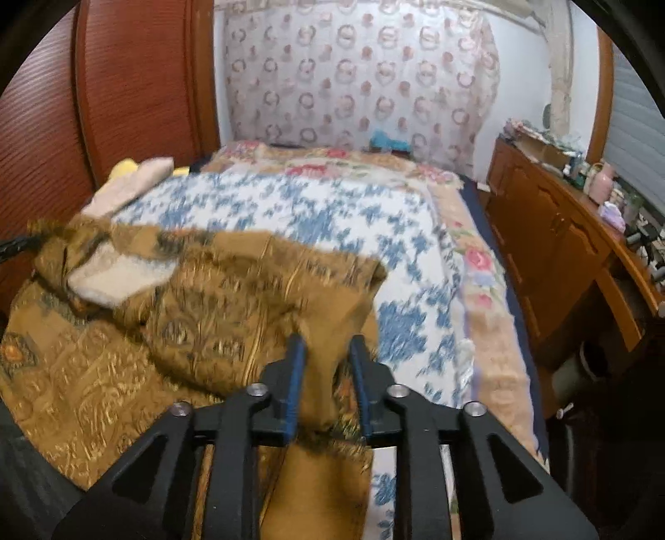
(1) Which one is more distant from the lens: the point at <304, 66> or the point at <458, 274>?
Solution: the point at <304, 66>
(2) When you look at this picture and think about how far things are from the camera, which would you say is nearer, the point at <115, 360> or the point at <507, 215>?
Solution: the point at <115, 360>
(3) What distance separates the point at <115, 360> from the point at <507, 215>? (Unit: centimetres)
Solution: 195.8 cm
